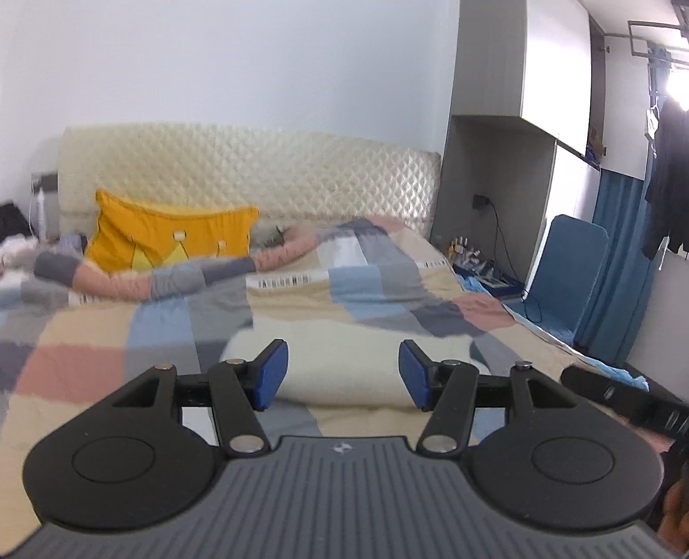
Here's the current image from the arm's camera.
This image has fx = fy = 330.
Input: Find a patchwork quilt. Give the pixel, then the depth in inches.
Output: column 139, row 333, 26.3 in
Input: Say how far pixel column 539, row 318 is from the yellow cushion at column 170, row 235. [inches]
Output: around 66.4 in
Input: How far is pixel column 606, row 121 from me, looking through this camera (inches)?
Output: around 59.3 in
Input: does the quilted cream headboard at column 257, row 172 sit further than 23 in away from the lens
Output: yes
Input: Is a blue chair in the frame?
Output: yes
